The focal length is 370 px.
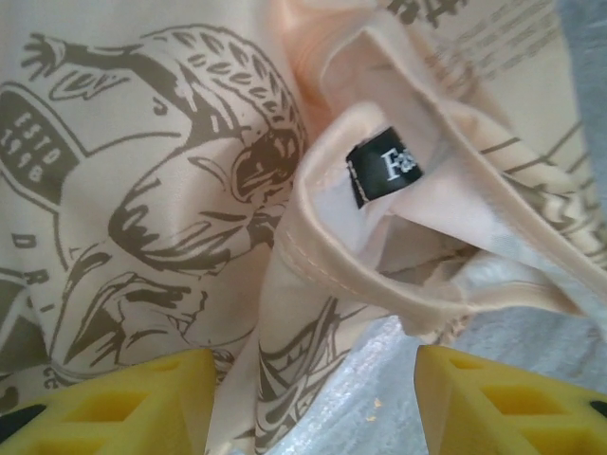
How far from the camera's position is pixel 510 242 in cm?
12.3

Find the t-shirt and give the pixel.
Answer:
[172,190]

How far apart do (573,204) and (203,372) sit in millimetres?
126

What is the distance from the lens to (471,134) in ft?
0.42

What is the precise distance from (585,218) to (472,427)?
3.88 inches

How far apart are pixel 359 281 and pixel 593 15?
275 mm

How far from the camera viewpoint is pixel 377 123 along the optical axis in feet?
0.29

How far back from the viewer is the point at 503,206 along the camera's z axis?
11.8 centimetres

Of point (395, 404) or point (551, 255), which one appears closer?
point (551, 255)

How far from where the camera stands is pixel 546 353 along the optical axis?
0.21 m

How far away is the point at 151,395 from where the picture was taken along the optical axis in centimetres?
6.8

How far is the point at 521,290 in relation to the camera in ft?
0.43

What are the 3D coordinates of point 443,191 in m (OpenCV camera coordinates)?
(0.044, -0.012, 0.120)

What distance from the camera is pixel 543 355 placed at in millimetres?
209

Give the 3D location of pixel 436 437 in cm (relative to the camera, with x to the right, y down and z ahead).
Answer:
(2.8, 4.6, 8.0)

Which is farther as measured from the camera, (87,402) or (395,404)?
(395,404)

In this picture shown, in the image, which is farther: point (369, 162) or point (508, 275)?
point (508, 275)
